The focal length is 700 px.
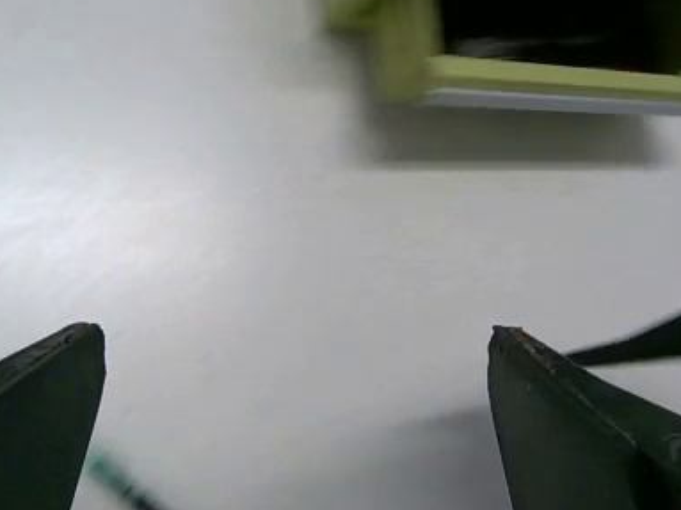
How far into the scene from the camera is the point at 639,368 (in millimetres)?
464

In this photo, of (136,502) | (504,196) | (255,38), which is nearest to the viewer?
(136,502)

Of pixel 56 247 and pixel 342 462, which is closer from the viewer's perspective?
pixel 56 247

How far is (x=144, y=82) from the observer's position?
35.0 centimetres

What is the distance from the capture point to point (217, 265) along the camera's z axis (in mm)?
350

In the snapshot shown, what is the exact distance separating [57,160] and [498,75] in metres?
0.22

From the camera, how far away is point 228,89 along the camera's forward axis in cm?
37.0

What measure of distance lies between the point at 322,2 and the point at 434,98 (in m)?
0.10

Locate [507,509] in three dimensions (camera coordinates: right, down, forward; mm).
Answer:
(95, 145, 399)

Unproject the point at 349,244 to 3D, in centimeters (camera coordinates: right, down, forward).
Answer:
(0.5, -0.6, 38.5)

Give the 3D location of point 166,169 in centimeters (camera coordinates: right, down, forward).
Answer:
(-8.7, -4.3, 34.7)

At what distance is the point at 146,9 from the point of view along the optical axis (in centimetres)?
35.7

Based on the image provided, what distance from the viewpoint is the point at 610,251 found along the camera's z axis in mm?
471

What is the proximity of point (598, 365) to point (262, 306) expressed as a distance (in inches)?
6.45

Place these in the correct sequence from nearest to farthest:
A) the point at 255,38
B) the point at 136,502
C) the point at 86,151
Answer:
the point at 136,502, the point at 86,151, the point at 255,38

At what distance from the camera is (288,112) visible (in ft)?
1.26

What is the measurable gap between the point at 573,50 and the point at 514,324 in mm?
185

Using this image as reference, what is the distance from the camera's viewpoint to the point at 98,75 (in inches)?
13.39

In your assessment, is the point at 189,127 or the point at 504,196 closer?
the point at 189,127

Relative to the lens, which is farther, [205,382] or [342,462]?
[342,462]

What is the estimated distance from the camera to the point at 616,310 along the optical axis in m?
0.46

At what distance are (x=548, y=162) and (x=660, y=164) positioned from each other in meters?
0.11

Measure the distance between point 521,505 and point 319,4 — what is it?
0.33 metres
